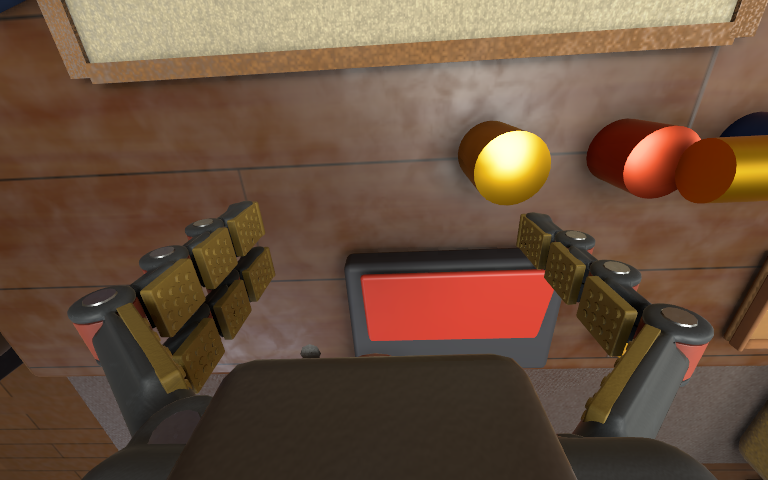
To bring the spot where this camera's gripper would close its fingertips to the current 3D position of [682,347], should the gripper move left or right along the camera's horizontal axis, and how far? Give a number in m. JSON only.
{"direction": "right", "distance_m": 0.075}

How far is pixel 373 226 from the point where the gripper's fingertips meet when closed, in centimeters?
18.8

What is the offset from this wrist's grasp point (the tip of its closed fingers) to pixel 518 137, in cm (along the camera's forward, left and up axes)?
(7.2, -9.8, 7.5)

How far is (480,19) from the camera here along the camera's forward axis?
0.261 meters

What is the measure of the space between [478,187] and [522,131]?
0.169ft

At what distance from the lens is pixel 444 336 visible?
37.4 centimetres

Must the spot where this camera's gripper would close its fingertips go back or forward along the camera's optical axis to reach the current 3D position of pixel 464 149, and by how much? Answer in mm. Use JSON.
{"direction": "forward", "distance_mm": 124}

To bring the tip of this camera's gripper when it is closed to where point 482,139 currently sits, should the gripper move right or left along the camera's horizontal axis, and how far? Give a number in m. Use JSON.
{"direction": "right", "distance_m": 0.077}

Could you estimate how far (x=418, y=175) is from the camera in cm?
32.9

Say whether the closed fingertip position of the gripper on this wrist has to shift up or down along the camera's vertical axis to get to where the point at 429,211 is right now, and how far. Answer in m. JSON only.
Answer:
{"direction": "up", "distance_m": 0.028}

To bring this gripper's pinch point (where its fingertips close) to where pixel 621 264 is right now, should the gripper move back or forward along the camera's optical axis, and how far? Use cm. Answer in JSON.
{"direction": "back", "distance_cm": 5.7}

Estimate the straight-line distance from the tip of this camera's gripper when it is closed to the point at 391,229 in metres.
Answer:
0.188

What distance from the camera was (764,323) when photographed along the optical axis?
0.385m

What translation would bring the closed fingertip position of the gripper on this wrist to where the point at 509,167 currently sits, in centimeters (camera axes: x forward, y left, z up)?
(7.9, -9.5, 5.4)

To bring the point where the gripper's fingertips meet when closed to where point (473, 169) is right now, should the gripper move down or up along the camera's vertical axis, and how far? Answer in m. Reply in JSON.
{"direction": "up", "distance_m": 0.054}

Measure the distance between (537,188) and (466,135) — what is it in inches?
3.43

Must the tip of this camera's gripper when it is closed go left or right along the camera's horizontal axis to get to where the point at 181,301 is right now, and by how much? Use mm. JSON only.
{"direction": "left", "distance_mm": 70}

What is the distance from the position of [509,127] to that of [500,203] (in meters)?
0.061

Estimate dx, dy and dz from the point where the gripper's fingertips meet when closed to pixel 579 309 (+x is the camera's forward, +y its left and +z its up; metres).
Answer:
(-0.054, -0.067, -0.028)

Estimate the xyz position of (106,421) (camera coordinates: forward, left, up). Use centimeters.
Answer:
(177.9, 155.6, -101.8)
